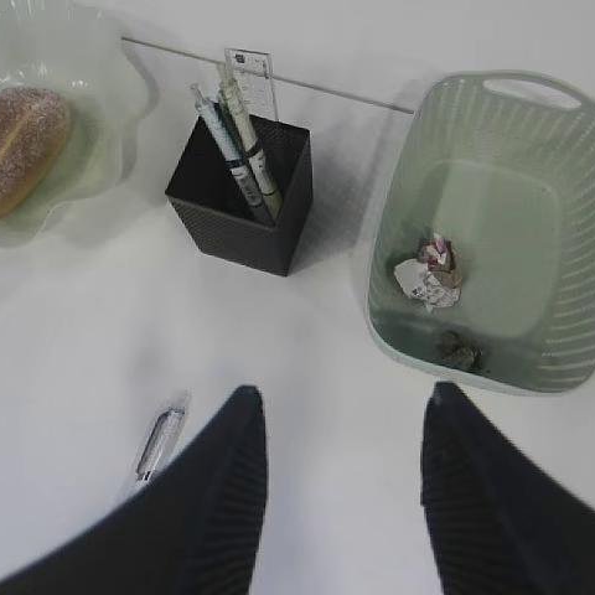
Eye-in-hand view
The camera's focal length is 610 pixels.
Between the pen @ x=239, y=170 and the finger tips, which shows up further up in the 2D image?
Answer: In the 2D image, the pen @ x=239, y=170 appears further up.
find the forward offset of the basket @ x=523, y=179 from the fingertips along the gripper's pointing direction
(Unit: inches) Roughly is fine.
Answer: It's 15 inches.
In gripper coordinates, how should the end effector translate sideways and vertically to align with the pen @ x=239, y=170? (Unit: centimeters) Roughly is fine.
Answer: It's 6 centimeters to the left and 3 centimeters down in the gripper's frame.
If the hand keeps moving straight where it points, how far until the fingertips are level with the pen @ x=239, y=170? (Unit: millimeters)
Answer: Roughly 309 millimeters.
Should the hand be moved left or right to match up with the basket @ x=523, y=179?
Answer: I'm going with right.
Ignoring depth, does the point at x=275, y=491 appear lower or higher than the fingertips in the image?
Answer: In the image, the point at x=275, y=491 appears lower than the fingertips.
